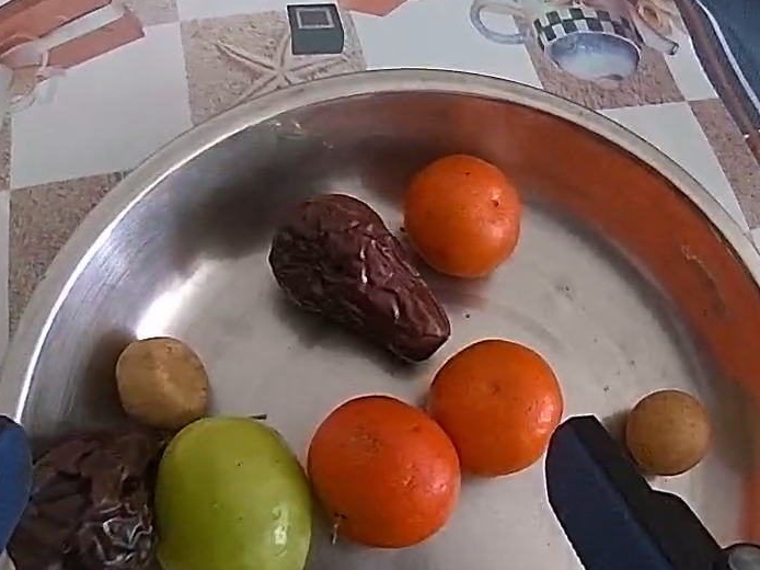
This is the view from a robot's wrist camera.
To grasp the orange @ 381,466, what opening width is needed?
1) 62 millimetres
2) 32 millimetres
2
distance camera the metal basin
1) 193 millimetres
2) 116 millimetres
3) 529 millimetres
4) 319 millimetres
1
